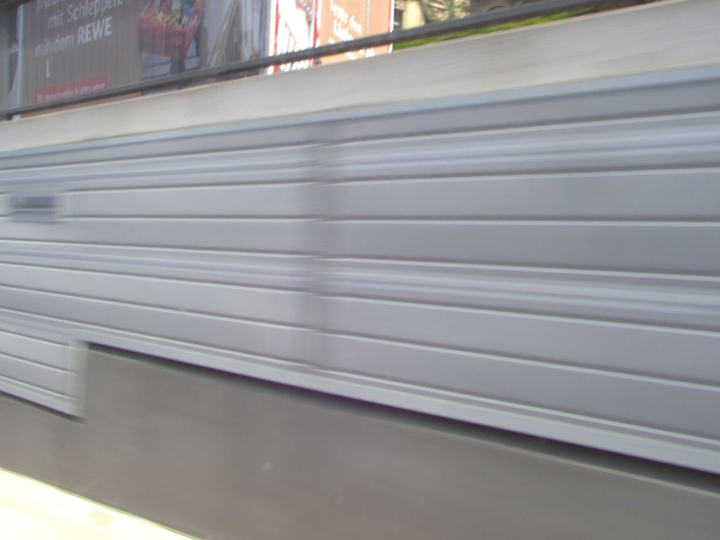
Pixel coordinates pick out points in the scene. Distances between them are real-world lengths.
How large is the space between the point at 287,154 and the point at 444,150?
80 centimetres

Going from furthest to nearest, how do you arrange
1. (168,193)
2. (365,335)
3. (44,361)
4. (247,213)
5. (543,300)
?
(44,361), (168,193), (247,213), (365,335), (543,300)

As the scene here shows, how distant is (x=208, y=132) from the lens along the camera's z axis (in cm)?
283

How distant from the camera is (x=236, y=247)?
8.97 ft

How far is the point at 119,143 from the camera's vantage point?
127 inches

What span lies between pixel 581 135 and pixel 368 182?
0.88 metres

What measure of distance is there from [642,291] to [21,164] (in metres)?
4.07

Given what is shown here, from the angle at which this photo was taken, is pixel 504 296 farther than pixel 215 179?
No

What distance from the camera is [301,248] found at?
2.53m

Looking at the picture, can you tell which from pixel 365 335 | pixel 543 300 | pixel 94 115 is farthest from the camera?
pixel 94 115

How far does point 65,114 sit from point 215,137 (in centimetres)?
155

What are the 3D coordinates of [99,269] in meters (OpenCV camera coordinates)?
(-1.67, 0.00, 3.32)

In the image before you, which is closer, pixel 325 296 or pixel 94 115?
pixel 325 296

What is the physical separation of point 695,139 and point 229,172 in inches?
80.4

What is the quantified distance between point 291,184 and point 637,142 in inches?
58.3

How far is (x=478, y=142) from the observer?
6.91 feet

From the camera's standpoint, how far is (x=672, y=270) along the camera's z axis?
1793 mm

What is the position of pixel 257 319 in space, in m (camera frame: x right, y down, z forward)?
(-0.52, 0.24, 2.66)

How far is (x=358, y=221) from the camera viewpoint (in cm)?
237

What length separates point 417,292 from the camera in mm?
2229

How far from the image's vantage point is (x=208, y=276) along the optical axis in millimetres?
2861

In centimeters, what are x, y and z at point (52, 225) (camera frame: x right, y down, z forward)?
(-214, -30, 361)
